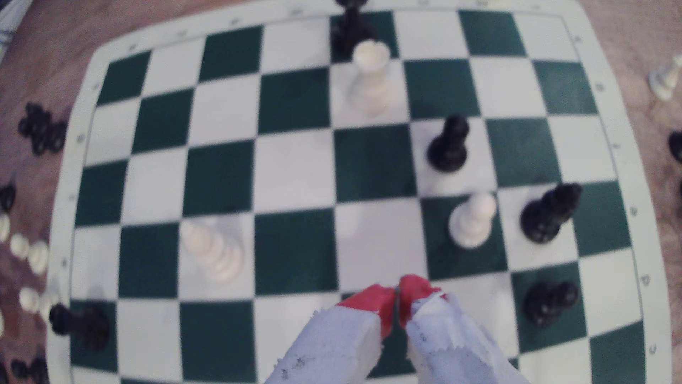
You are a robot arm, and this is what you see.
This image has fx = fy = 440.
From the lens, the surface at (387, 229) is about 190 millimeters away.
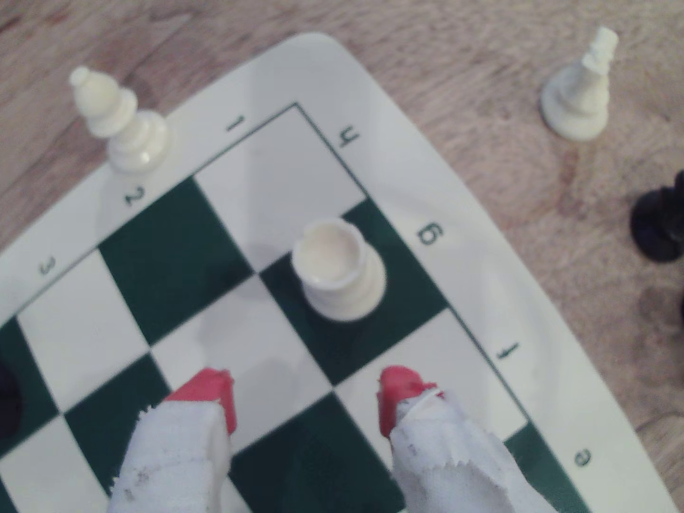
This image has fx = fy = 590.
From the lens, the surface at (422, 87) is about 170 millimeters away.
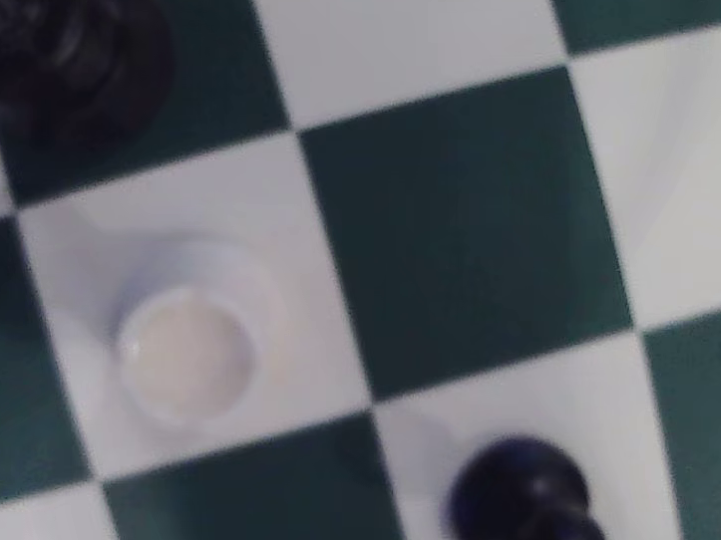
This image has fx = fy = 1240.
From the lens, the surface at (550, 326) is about 160 millimeters away.
